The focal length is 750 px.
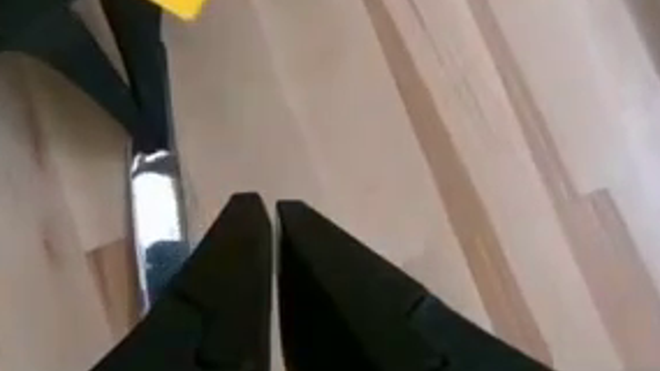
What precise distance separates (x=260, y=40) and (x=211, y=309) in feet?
0.741

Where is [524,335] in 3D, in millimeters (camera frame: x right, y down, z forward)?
(73, 56, 312)

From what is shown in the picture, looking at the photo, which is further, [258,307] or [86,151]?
[86,151]

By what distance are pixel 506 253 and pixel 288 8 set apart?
12.9 cm

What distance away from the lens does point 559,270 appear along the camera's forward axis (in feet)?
1.047

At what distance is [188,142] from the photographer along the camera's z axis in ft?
0.900

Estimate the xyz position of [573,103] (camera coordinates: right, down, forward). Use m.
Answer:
(0.099, -0.035, 0.329)

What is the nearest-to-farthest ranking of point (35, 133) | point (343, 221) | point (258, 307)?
point (258, 307) < point (35, 133) < point (343, 221)

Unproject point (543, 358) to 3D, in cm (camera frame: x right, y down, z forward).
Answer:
(7.9, 6.5, 31.3)

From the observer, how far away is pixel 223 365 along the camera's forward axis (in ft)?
0.205

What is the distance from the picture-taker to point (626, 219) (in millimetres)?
331

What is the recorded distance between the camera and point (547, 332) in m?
0.315

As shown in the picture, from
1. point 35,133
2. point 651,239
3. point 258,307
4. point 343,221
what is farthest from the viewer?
point 651,239

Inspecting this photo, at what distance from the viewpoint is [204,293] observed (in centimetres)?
7.5

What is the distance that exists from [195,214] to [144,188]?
0.021 meters

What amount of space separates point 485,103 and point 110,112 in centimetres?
15.1

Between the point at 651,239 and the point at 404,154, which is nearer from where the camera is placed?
the point at 404,154

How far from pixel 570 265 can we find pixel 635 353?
1.68 inches

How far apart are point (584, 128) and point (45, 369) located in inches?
9.14

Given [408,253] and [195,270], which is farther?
[408,253]

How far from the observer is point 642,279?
33.1 cm

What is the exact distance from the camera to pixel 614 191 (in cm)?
33.1

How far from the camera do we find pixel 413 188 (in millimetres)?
302
